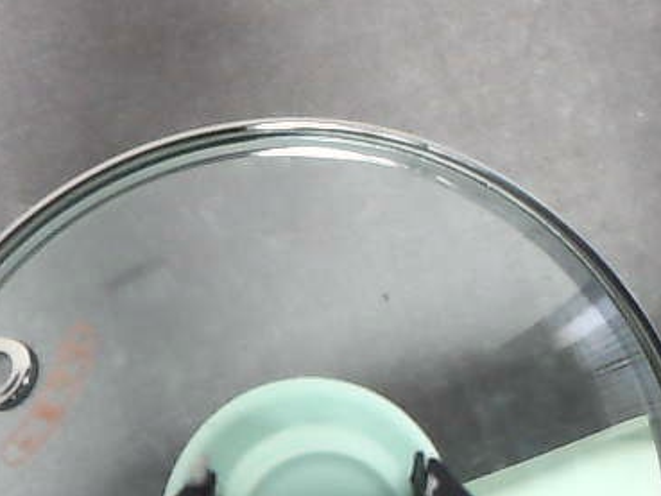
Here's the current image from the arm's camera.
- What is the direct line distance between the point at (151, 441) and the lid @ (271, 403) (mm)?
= 241
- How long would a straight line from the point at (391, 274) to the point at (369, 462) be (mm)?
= 267
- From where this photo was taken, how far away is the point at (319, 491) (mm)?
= 104
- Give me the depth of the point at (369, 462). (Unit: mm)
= 106
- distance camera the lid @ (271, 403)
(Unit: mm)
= 112
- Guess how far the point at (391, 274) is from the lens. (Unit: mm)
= 371
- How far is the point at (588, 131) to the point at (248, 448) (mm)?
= 330
